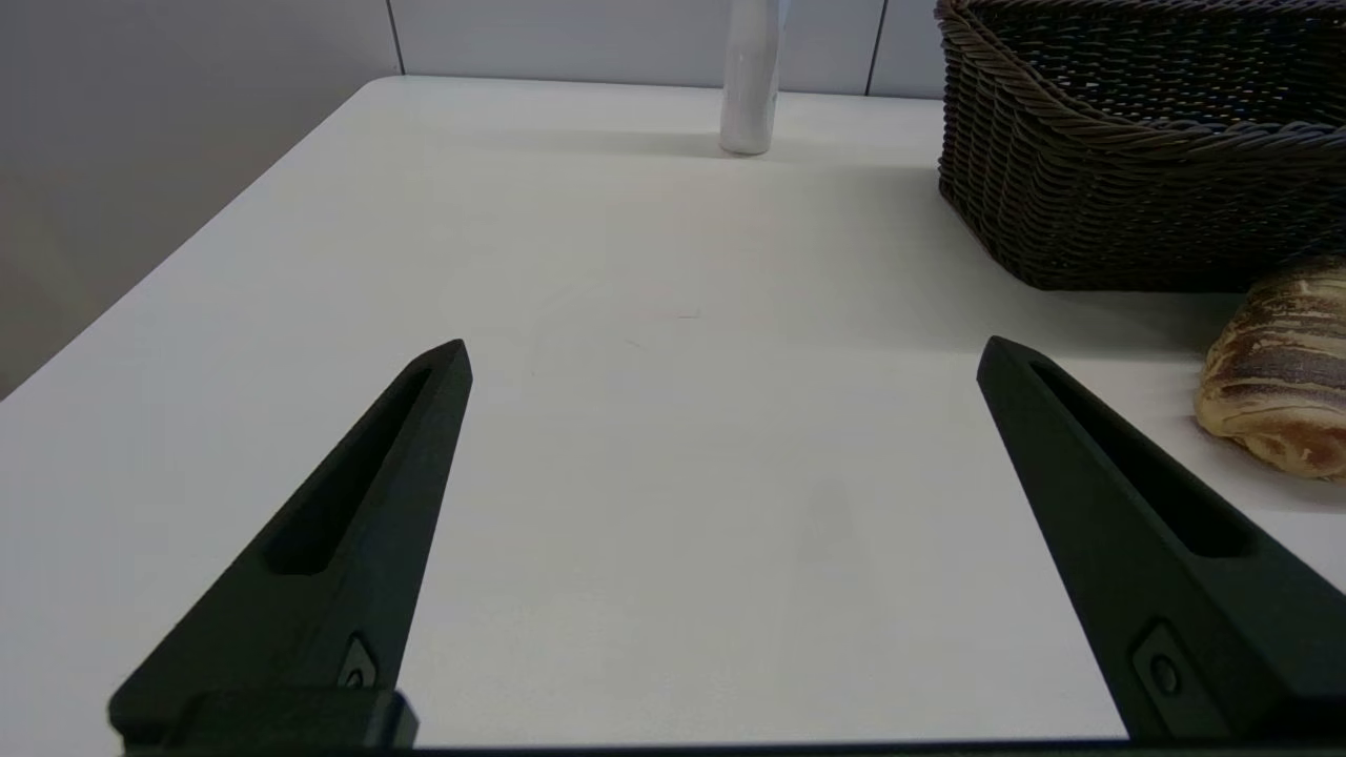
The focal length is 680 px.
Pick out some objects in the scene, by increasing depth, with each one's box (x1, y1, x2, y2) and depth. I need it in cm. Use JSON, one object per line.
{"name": "brown bread loaf", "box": [1195, 257, 1346, 482], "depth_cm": 25.7}
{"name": "dark brown wicker basket", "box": [936, 0, 1346, 291], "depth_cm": 27.1}
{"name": "white bottle", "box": [719, 0, 790, 155], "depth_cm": 42.9}

